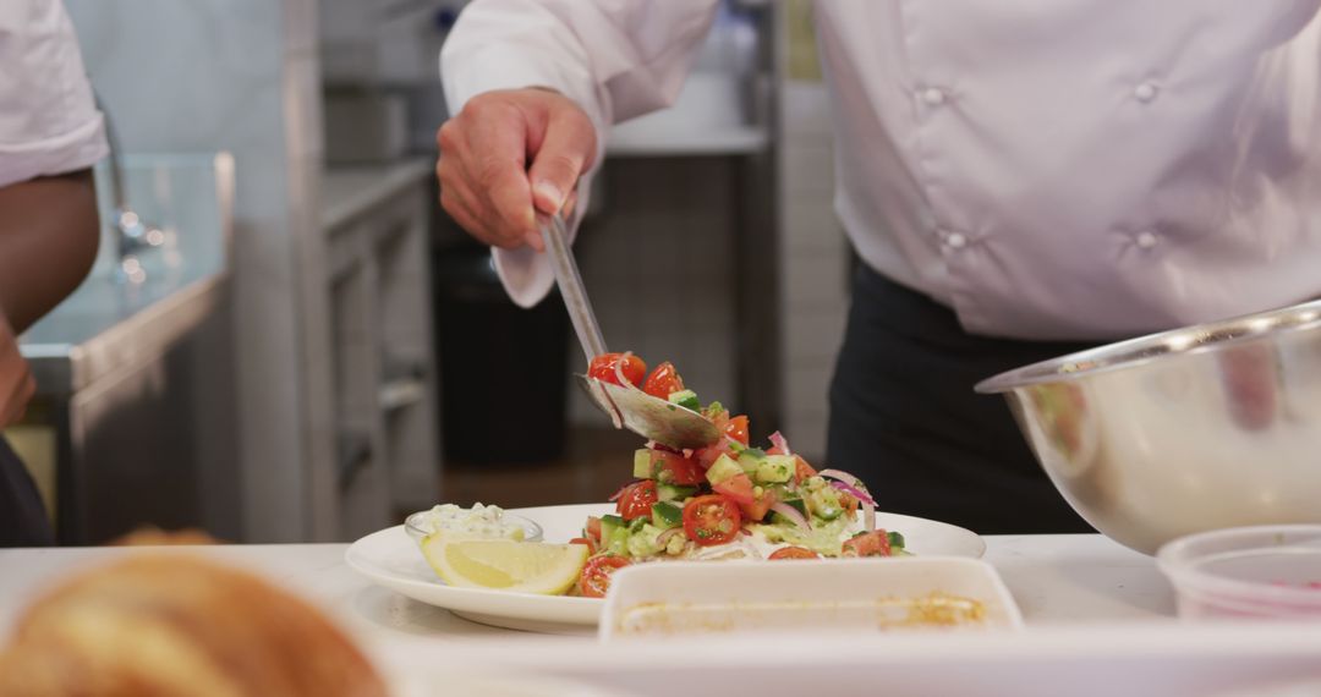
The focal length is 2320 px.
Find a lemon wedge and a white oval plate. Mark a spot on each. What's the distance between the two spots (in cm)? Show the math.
Lemon wedge: pixel (505, 564), depth ≈ 108.5 cm
White oval plate: pixel (557, 609), depth ≈ 103.0 cm
Difference across the image ≈ 3.0 cm
Depth difference = 108.5 − 103.0 = 5.5 cm
Straight-line distance = √(difference across the image² + depth difference²) = √(3.0² + 5.5²) = 6.3 cm
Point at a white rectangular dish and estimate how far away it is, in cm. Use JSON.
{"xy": [810, 597], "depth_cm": 93.9}
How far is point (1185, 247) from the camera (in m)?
1.439
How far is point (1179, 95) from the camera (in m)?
1.404
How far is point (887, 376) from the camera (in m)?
1.585
